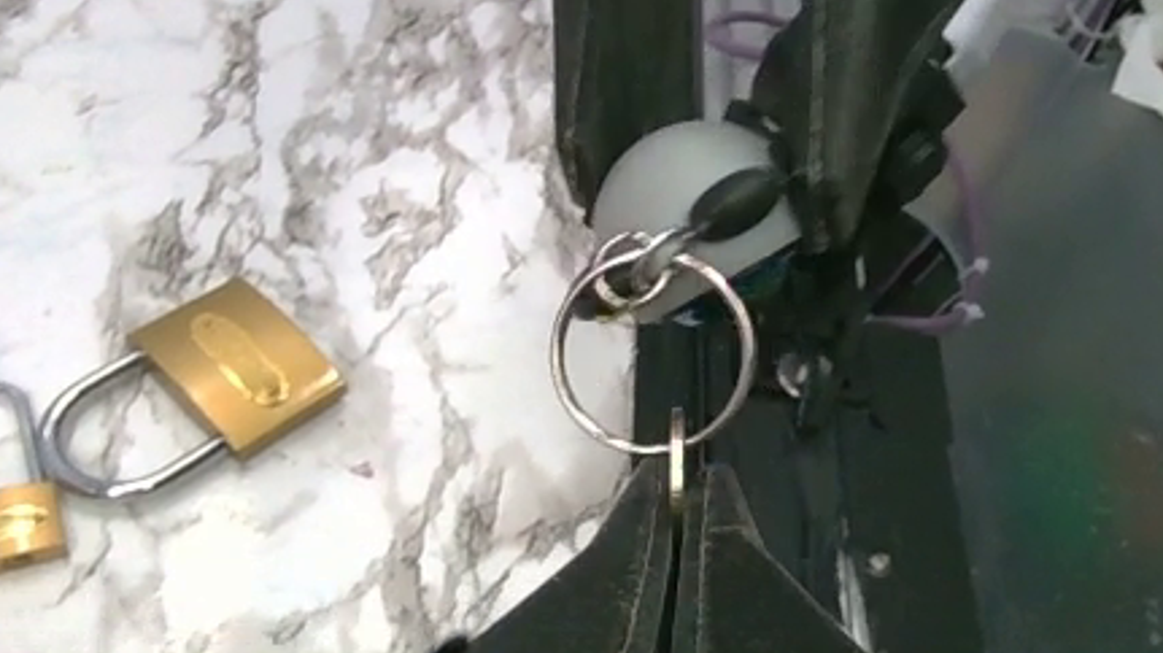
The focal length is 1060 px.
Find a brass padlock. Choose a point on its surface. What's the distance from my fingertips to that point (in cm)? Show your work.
Where the fingertips would meet: at (687, 489), depth ≈ 14.9 cm
Brass padlock: at (236, 362), depth ≈ 40.5 cm
Ahead = object depth - fingertip depth = 40.5 - 14.9 = 25.6 cm
Right of the fingertips ≈ -18.5 cm
Down from the fingertips ≈ -1.6 cm
Straight-line distance = sqrt(ahead^2 + right^2 + down^2) = sqrt(25.6^2 + (-18.5)^2 + (-1.6)^2) = 31.6 cm
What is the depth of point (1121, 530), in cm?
52.8
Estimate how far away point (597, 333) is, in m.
0.493
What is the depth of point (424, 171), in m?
0.514
